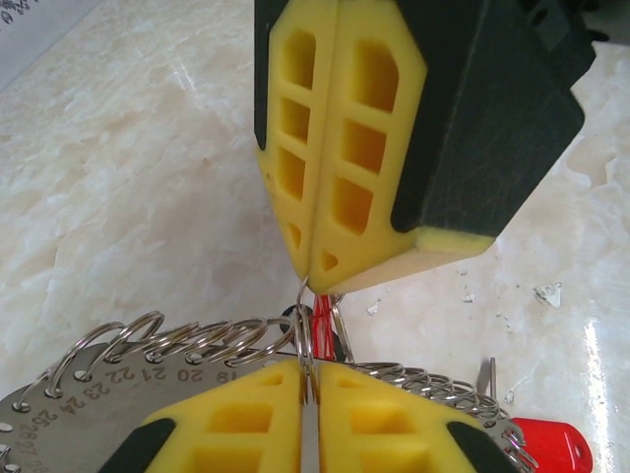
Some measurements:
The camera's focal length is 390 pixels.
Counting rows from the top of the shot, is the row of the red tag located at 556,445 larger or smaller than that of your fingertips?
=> larger
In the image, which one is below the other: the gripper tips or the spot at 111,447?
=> the spot at 111,447
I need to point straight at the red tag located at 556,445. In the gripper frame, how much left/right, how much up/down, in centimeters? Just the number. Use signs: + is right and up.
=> 10.7, -8.2
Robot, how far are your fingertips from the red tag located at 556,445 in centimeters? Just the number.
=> 14.2
